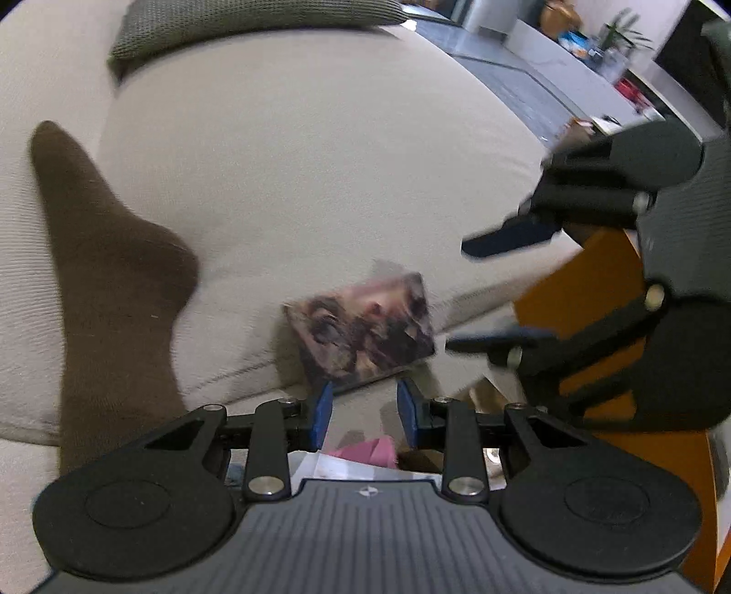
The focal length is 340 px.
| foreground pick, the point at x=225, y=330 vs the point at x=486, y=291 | point at x=225, y=330 |
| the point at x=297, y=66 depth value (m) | 0.36 |
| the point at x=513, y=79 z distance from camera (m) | 1.65 |
